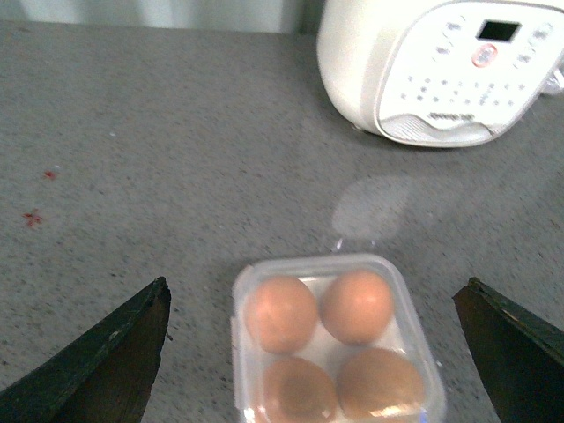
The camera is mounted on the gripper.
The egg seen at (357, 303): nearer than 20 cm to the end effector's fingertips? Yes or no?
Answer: Yes
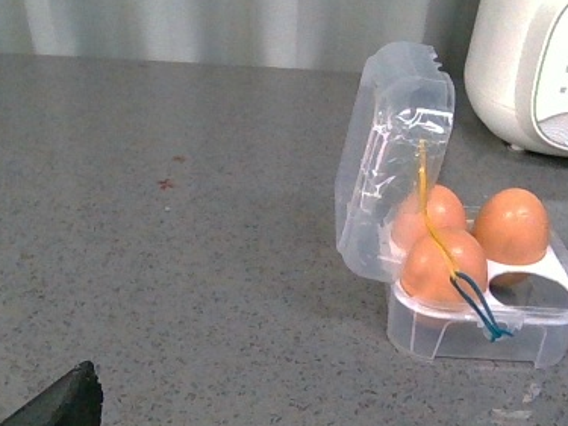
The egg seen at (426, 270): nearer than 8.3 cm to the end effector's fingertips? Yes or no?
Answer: No
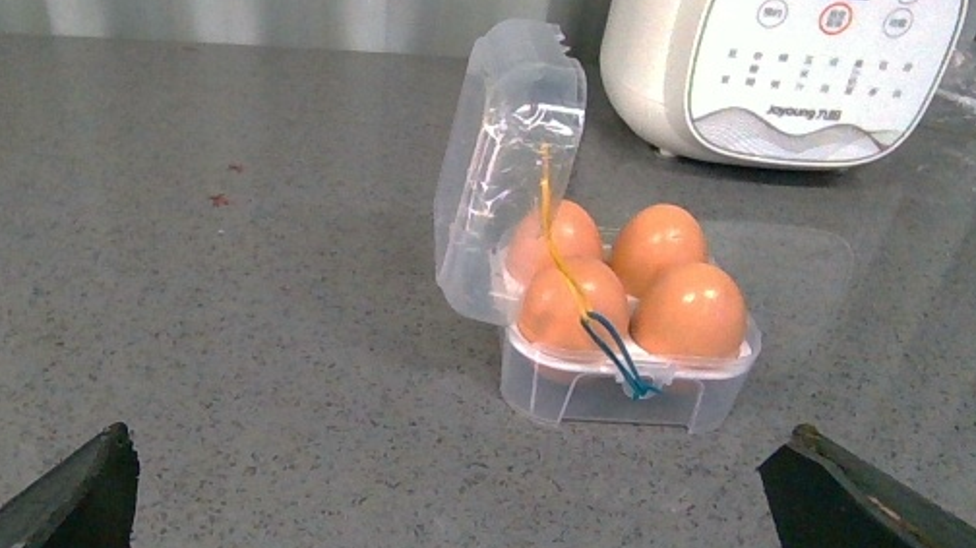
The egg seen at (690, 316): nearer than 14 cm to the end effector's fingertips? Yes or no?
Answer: No
